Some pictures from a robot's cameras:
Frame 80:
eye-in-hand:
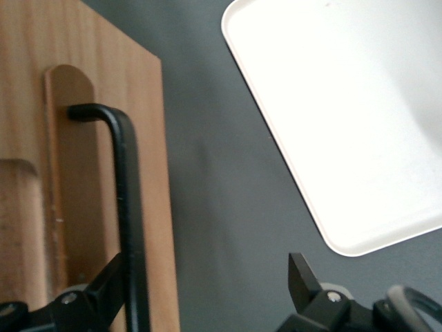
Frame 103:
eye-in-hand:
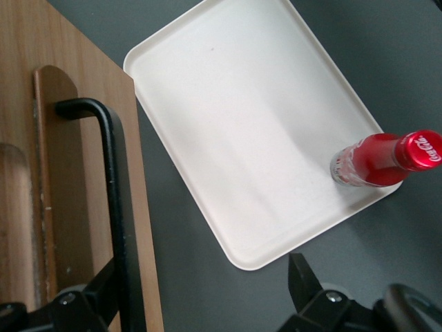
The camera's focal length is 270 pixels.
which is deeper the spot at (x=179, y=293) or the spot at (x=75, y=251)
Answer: The spot at (x=179, y=293).
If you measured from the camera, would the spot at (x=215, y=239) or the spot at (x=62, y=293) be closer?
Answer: The spot at (x=62, y=293).
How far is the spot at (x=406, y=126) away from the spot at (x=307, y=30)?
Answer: 19.4 cm.
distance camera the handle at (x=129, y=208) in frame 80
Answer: 12.7 cm.
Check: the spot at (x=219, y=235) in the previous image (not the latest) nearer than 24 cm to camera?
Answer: No.
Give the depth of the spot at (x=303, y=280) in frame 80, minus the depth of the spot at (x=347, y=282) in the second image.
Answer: -25.0 cm.
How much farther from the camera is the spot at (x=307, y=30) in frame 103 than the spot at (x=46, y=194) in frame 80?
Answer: 25.2 cm.
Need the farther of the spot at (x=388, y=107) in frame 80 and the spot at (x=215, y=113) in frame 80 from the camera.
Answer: The spot at (x=215, y=113) in frame 80.
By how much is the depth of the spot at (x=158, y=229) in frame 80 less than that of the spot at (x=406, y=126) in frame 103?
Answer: 13.9 cm.
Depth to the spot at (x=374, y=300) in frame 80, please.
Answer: 35.3 cm.
